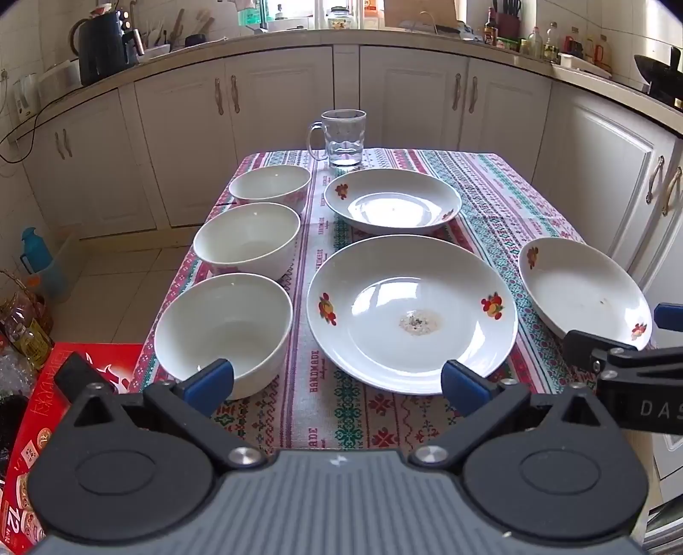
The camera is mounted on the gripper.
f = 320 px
Query: Estimate the camera's range to the point at (401, 234).
Result: Maybe 33 centimetres.
Query: quick q: the point at (515, 334) farther from cam than the point at (336, 35)?
Result: No.
Query: From the camera's viewpoint, is the point at (509, 392) closer in than the point at (232, 173)?
Result: Yes.
